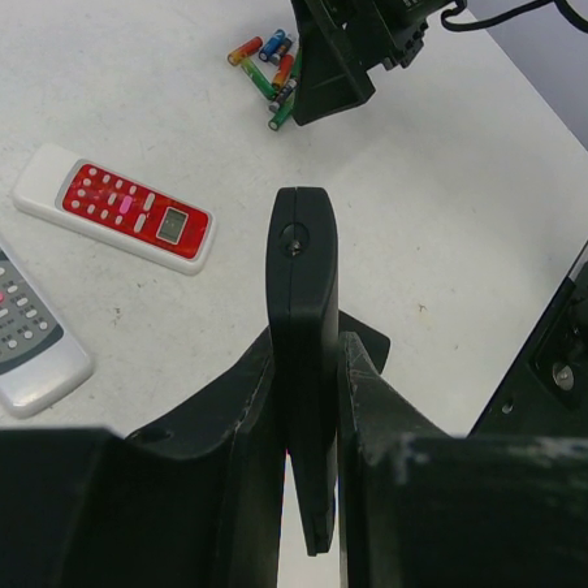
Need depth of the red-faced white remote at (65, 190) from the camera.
345 mm.
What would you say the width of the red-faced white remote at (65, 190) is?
50 mm.
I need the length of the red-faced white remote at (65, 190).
131 mm.
